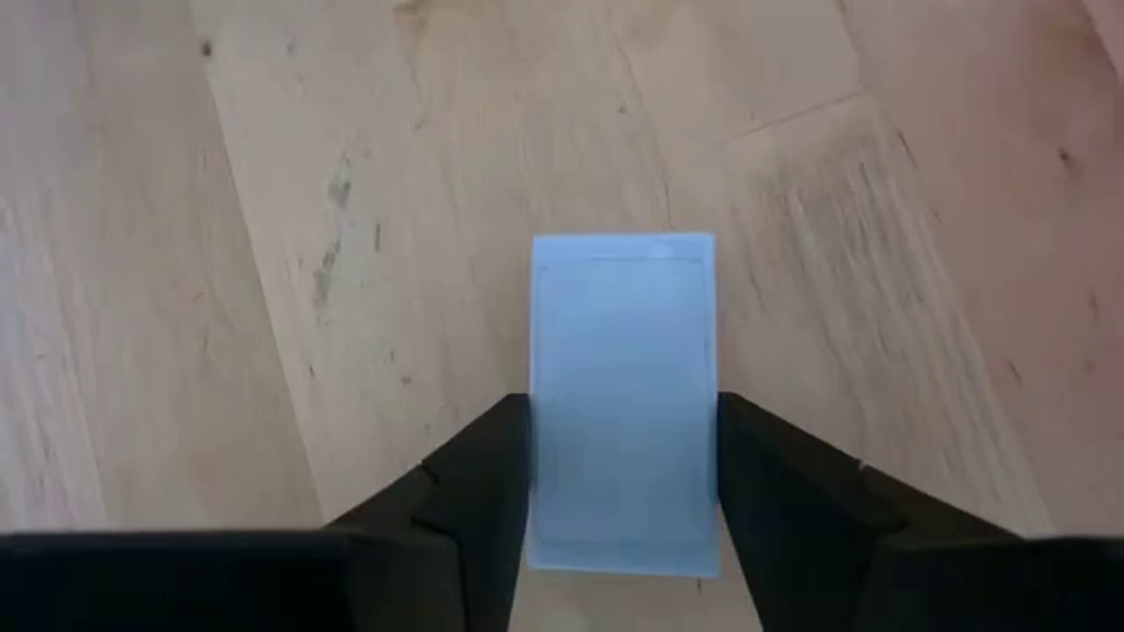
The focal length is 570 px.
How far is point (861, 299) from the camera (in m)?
0.117
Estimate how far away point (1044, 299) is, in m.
0.114
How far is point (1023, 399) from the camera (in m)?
0.113
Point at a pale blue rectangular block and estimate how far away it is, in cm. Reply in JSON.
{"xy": [622, 287], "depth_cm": 10.6}
